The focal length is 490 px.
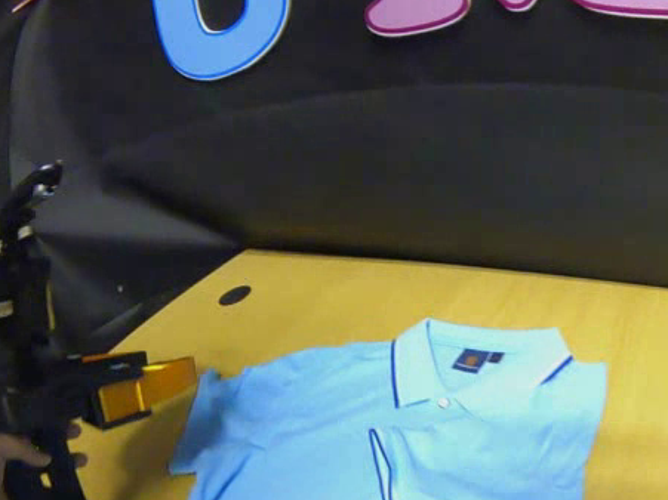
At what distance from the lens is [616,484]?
23.1 centimetres

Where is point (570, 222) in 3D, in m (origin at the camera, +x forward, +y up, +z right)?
(0.444, 0.037, 0.240)

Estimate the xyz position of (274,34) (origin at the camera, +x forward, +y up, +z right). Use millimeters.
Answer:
(528, 287, -107)

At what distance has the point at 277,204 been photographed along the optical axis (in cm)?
73.1

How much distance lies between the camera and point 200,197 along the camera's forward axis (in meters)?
0.802

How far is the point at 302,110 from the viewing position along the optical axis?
1.889 ft

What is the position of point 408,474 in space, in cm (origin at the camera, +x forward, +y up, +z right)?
(29.9, -17.5, 4.0)

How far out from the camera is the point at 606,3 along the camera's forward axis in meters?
0.288

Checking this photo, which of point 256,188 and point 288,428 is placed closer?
point 288,428

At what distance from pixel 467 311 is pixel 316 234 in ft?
1.000

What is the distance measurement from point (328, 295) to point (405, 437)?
30.5cm

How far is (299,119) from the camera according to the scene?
58.8 cm

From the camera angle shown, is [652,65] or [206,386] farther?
[206,386]

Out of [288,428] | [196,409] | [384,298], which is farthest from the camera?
[384,298]

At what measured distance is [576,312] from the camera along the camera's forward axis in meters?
0.426

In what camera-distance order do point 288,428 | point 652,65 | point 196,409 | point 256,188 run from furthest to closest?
point 256,188, point 196,409, point 288,428, point 652,65

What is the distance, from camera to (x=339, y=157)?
586 millimetres

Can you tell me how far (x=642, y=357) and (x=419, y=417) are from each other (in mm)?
206

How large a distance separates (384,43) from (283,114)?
18.9cm

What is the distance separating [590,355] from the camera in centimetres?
36.1

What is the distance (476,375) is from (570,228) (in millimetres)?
204

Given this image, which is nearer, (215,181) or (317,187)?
(317,187)

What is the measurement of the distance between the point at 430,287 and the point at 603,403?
28.3 centimetres
